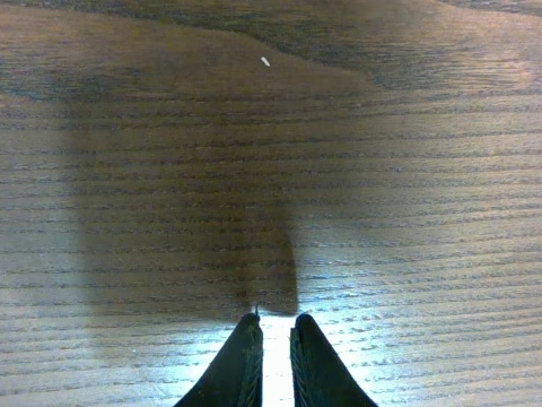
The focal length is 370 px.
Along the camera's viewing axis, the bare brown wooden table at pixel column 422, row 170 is 0.10 m out.
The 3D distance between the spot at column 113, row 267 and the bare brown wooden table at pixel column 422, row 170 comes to 0.09 m.
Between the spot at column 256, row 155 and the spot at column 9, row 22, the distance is 0.06 m.
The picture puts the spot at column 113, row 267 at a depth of 0.09 m.
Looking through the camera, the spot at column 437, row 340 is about 0.11 m away.
